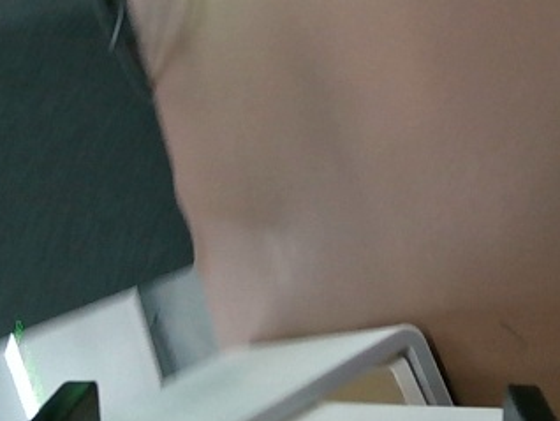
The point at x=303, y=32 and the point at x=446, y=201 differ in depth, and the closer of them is the point at x=446, y=201.
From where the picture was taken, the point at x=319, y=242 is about 52.8 cm away.
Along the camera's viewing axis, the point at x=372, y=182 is 43.7 cm out.
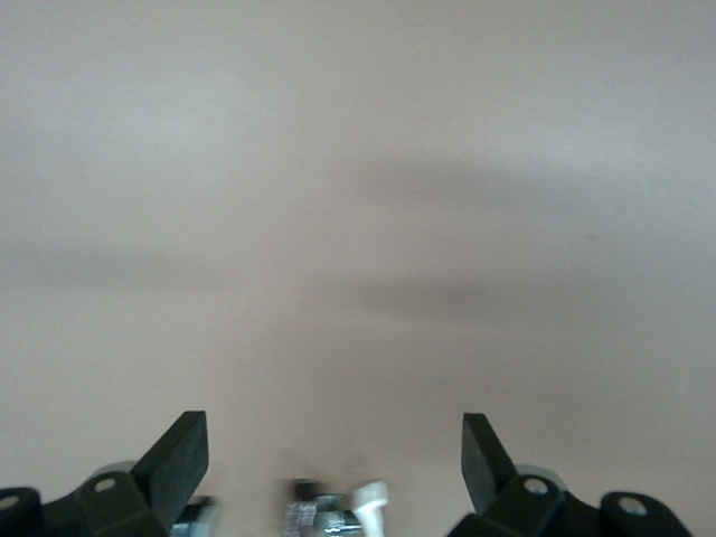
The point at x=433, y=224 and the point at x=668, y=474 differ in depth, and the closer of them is the point at x=433, y=224.
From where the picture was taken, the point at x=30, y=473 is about 40.5 cm away.
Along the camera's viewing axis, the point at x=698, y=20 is 33.4 cm out.
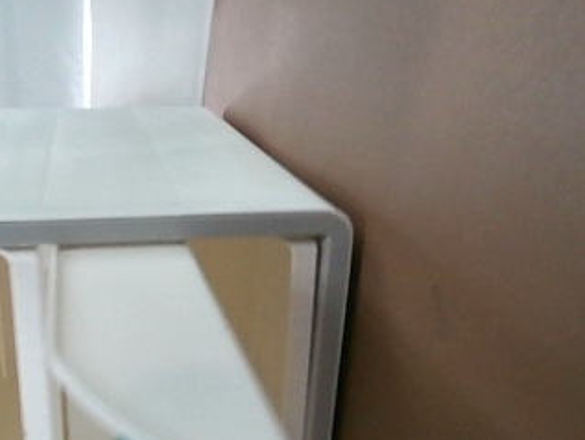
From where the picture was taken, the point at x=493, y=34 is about 24.3 cm away.
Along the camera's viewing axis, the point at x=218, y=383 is 21.4 cm out.
